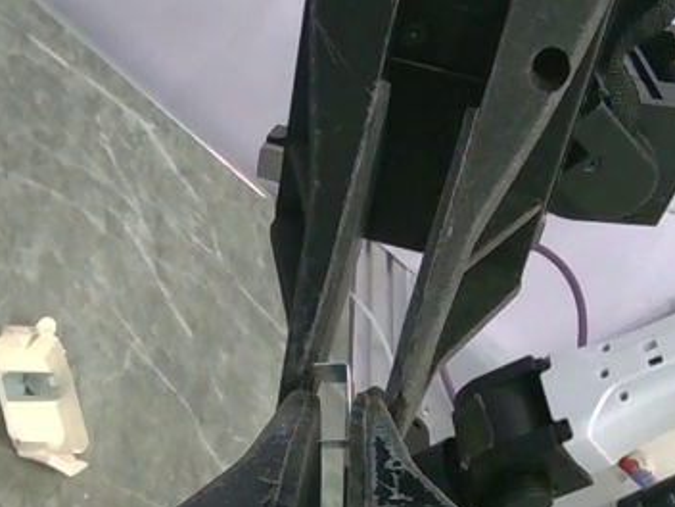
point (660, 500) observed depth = 0.865 meters
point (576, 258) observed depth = 0.799 meters
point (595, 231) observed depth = 0.782 meters
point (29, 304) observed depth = 0.435 meters
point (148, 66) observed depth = 0.676 meters
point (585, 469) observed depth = 0.476 meters
